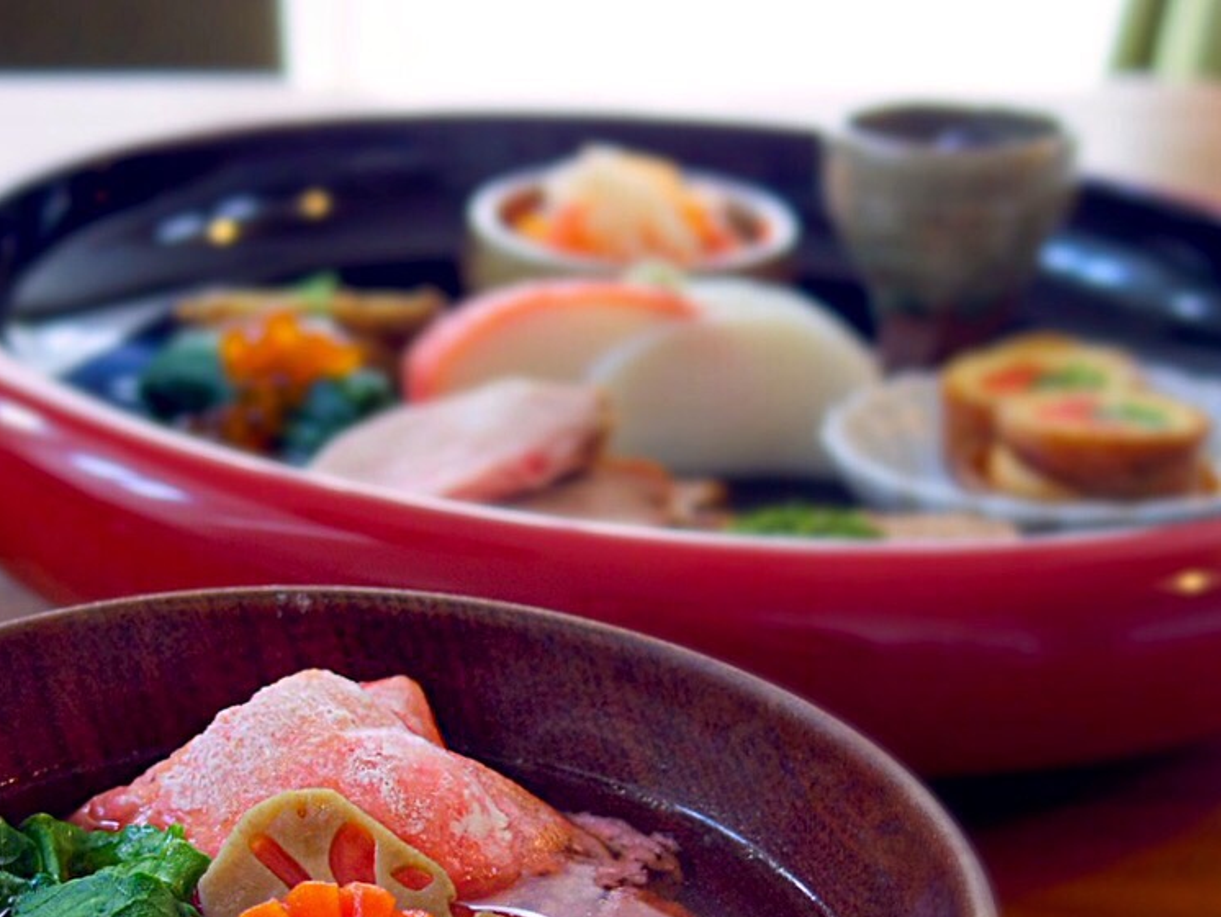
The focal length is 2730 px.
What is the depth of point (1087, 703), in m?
0.35
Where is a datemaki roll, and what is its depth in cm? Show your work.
Pixel: (1100, 446)
Endpoints: (992, 447), (1205, 446)
Size in pixels = sqrt((1205 - 992)^2 + (447 - 446)^2) = 213 px
True size: about 3.6 cm
Depth = focal length * true size / size in pixels = 2730 * 3.6 / 213 = 46.1 cm
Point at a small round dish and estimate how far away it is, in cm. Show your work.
Pixel: (550, 262)
Endpoints: (468, 236), (799, 230)
Size in pixels = sqrt((799 - 468)^2 + (236 - 230)^2) = 331 px
True size: about 6.7 cm
Depth = focal length * true size / size in pixels = 2730 * 6.7 / 331 = 55.3 cm
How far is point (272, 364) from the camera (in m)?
0.46
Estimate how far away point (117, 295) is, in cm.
52.9
